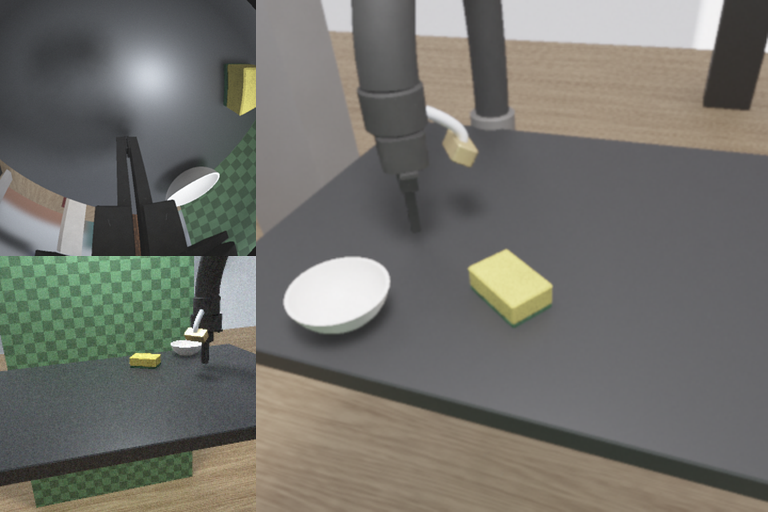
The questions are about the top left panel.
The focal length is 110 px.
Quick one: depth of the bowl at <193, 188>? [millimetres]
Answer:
194 millimetres
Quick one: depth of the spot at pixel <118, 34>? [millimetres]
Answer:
71 millimetres
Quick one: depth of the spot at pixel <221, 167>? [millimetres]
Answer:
425 millimetres
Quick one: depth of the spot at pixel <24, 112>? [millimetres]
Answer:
90 millimetres
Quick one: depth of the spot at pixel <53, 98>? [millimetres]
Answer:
91 millimetres
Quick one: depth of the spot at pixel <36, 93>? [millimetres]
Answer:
84 millimetres
